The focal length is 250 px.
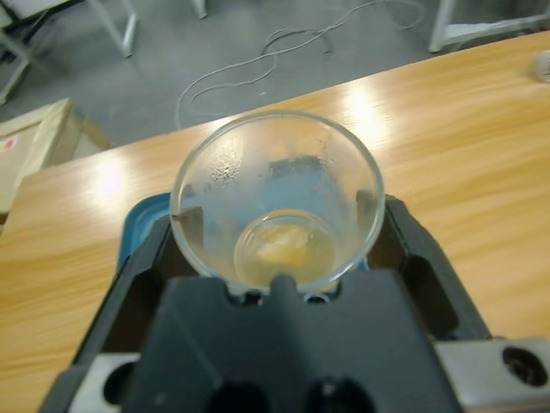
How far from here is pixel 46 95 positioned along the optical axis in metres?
2.165

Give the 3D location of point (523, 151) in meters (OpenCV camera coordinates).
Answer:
(0.242, -0.071, 0.249)

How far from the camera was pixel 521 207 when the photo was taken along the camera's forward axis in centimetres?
22.4

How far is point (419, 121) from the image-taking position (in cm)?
29.1

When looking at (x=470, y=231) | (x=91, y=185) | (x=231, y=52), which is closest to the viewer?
(x=470, y=231)

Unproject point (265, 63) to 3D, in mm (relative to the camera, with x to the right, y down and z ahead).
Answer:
(-107, -1089, 1737)

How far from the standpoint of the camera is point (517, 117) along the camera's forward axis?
10.61 inches

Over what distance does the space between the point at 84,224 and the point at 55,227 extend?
4.5cm

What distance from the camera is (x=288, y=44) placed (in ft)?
5.885

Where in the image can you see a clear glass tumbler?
[277,194]

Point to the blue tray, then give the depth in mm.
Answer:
(137, 225), 294 mm

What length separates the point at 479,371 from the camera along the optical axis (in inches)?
1.76

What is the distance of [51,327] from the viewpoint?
0.256 meters

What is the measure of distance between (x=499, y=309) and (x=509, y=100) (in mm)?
241

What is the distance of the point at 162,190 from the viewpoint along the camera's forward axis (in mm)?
316

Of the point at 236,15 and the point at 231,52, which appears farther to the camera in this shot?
the point at 236,15

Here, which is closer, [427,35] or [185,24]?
[427,35]

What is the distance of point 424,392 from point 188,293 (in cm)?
4.6

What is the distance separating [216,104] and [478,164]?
165.9cm
